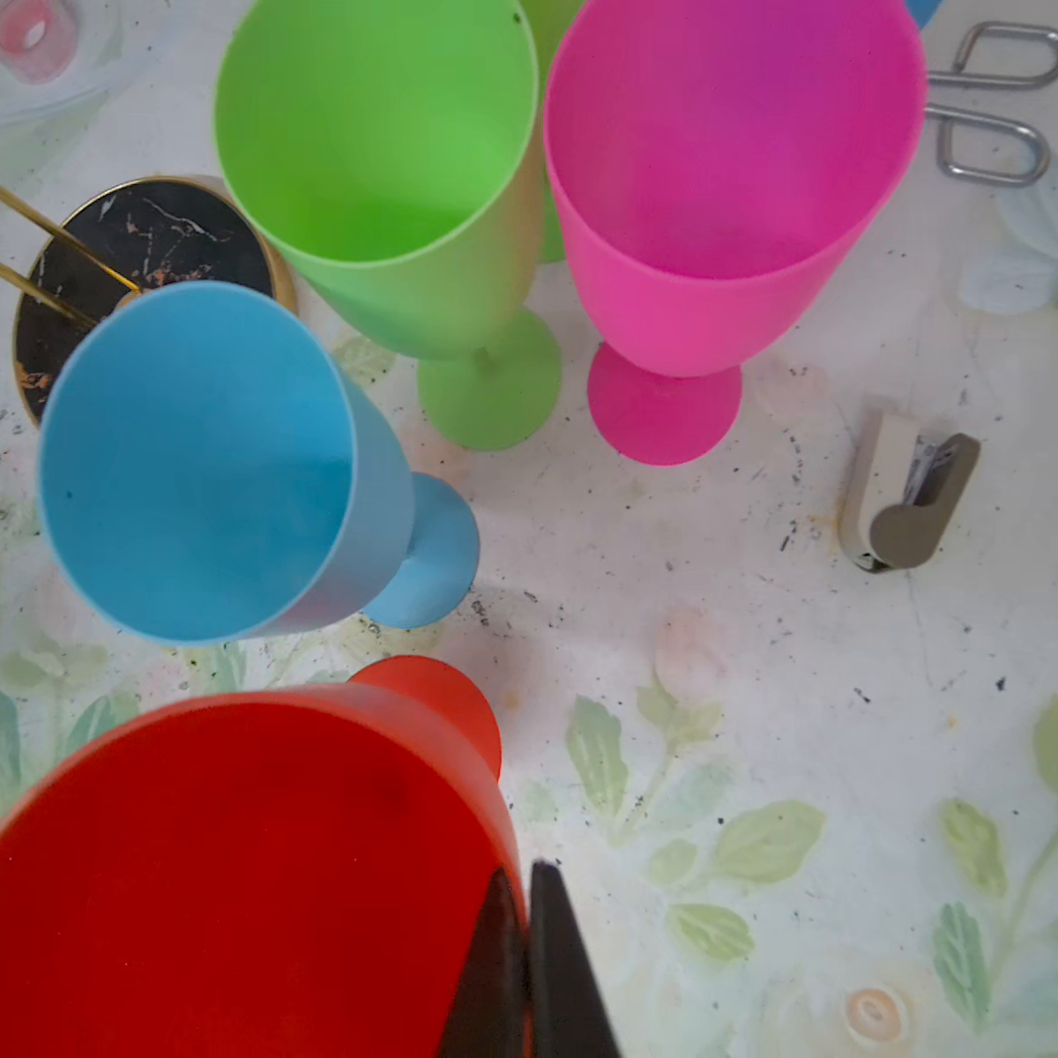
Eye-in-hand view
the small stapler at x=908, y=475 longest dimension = 6 centimetres
